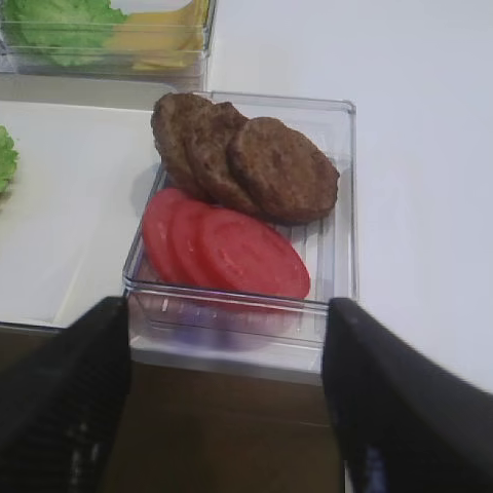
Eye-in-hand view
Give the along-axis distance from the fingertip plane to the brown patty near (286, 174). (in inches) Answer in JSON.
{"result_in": 9.8}
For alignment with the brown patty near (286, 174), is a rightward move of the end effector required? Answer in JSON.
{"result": true}
